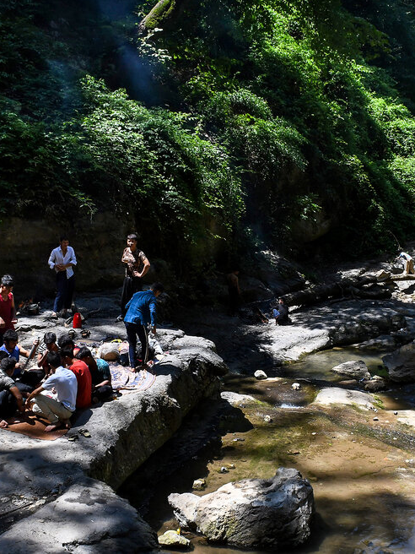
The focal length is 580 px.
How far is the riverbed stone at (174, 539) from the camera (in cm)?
539.8
